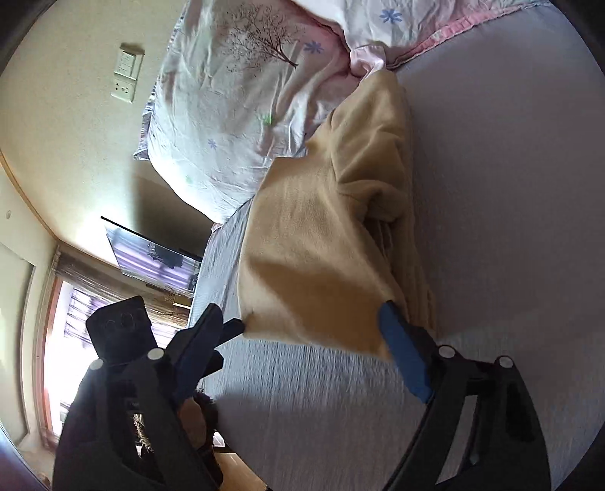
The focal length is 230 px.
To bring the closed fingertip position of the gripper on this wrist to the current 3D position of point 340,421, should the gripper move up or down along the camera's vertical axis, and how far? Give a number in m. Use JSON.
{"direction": "down", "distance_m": 0.084}

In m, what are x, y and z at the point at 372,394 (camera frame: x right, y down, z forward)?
(0.044, 0.093, 0.119)

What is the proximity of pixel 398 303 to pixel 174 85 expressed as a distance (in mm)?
441

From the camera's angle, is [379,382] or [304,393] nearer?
[379,382]

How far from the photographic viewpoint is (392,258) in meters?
0.122

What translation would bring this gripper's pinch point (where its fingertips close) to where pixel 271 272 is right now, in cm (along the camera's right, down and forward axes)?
(-2.5, -1.6, 6.0)

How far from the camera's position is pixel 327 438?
12.5cm

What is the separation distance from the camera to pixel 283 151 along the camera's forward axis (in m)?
0.366

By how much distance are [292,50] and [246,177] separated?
0.806ft

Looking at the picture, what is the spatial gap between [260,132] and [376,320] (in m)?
0.325

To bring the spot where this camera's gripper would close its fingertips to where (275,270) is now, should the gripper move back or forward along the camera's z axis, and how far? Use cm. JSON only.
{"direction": "forward", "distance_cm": 5.7}

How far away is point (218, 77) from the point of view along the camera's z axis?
0.264m

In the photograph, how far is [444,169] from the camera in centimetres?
13.4

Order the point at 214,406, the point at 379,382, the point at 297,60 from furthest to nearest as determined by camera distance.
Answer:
1. the point at 214,406
2. the point at 297,60
3. the point at 379,382

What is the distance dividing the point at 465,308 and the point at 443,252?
1.46 inches

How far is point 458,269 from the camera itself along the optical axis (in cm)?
10.8

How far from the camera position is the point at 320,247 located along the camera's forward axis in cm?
14.7

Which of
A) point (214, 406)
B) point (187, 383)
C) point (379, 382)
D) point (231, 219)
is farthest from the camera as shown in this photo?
point (231, 219)

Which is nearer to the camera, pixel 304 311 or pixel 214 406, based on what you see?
pixel 304 311

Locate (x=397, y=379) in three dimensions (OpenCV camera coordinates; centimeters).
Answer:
(5.6, 7.8, 11.2)

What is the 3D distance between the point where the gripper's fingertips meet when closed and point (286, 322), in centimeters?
3.9

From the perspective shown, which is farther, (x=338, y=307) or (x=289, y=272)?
(x=289, y=272)

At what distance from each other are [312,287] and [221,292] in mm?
327

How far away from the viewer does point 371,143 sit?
0.397 ft

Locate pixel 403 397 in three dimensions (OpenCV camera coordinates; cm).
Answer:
(5.8, 8.6, 10.3)

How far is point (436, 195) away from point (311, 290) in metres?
0.107

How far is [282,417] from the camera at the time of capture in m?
0.169
